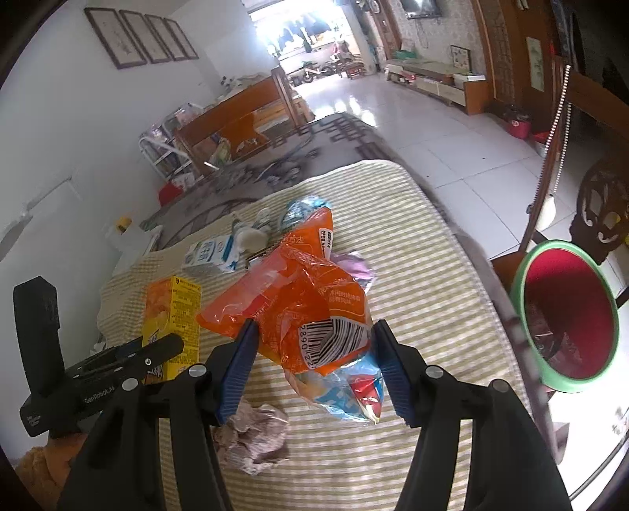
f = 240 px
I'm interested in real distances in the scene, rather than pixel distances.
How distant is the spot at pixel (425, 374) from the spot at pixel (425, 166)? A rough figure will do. 173 centimeters.
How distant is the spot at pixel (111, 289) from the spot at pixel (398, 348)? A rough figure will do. 68 centimeters.
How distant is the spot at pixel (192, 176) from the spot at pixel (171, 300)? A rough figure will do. 111 centimeters.
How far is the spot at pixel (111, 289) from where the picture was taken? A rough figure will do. 47 centimeters.
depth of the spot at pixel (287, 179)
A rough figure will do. 48 centimeters.
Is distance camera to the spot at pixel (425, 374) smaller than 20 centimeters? Yes.
